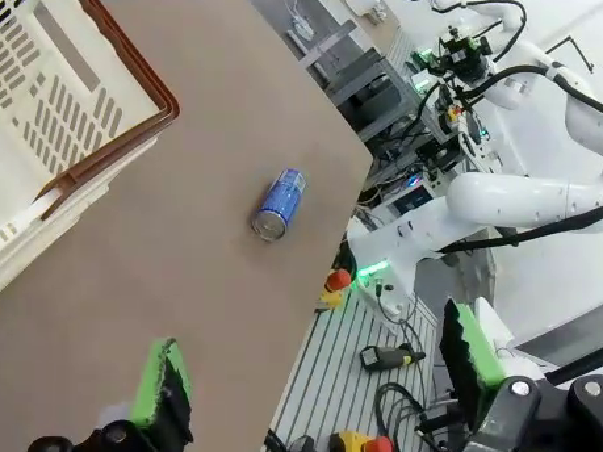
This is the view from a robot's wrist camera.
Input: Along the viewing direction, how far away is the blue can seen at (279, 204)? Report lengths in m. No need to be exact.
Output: 0.70 metres
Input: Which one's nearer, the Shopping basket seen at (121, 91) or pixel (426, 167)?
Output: the Shopping basket seen at (121, 91)
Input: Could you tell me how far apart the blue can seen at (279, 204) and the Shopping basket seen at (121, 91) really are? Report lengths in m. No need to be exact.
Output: 0.36 metres
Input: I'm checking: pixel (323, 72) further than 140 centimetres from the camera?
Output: yep
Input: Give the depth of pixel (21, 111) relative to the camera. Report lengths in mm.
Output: 421 millimetres
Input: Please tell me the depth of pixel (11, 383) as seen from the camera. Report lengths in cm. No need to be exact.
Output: 35 centimetres
